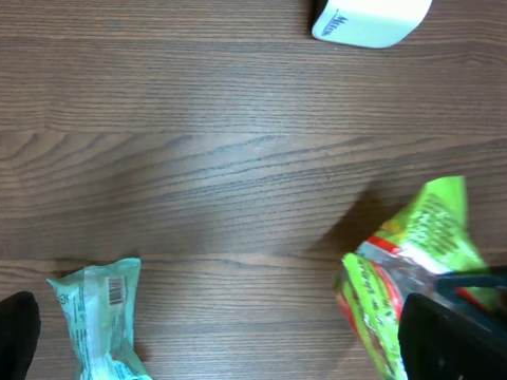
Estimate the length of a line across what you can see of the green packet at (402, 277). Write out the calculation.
Real span ~ 15.5 cm
Opposite edges: (360, 338), (465, 190)
Apparent span = sqrt((465 - 360)**2 + (338 - 190)**2) = 181 px
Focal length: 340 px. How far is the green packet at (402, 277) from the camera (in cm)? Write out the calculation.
Distance from the camera = focal length * real span / apparent span = 340 * 15.5 / 181 = 29.1 cm
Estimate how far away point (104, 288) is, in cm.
31.1
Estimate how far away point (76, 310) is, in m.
0.30
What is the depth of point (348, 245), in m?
0.36
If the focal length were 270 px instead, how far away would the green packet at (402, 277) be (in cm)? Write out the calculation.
Distance from the camera = focal length * real span / apparent span = 270 * 15.5 / 181 = 23.1 cm
